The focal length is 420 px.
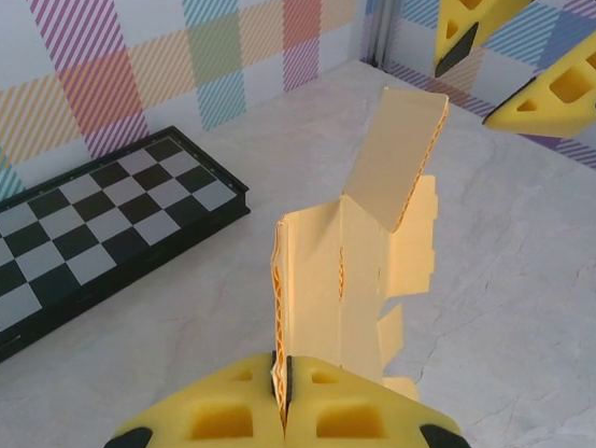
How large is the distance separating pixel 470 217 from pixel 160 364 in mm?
417

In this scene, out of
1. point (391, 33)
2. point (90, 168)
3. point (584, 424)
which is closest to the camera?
point (584, 424)

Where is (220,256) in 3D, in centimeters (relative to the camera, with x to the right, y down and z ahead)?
(-9.3, 3.9, 50.0)

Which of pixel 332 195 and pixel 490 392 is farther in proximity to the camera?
pixel 332 195

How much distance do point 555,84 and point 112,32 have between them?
0.487 meters

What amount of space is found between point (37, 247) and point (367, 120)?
514 mm

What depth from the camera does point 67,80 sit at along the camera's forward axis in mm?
477

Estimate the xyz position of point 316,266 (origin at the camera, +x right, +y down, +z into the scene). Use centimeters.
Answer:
(0.6, 1.3, 12.9)

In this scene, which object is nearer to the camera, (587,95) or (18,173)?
(587,95)

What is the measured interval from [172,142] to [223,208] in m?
0.146

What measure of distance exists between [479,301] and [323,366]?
17.24 inches

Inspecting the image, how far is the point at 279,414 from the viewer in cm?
6.6

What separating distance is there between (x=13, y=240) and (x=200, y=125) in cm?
31.3

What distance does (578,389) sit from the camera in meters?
0.407

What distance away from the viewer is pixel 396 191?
116 mm

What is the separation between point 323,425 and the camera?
0.068m

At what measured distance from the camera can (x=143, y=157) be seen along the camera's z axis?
0.558 meters

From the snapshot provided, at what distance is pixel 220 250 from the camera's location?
50.7cm

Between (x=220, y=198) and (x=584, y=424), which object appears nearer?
(x=584, y=424)

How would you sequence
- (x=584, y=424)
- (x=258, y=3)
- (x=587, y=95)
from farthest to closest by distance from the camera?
1. (x=258, y=3)
2. (x=584, y=424)
3. (x=587, y=95)

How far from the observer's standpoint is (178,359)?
16.24 inches

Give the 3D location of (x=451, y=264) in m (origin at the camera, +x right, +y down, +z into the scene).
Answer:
(0.180, 0.048, 0.504)

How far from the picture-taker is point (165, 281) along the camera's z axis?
47.4 centimetres
